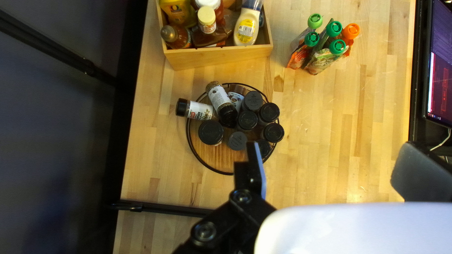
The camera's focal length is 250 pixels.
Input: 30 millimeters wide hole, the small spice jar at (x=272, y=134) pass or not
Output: No
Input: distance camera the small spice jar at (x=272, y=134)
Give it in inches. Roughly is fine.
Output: Approx. 21 inches
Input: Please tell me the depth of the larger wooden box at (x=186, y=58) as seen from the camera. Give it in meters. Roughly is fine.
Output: Approx. 0.62 meters
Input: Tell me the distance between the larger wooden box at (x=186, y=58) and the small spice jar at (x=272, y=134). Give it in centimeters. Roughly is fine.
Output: Approx. 29 centimeters
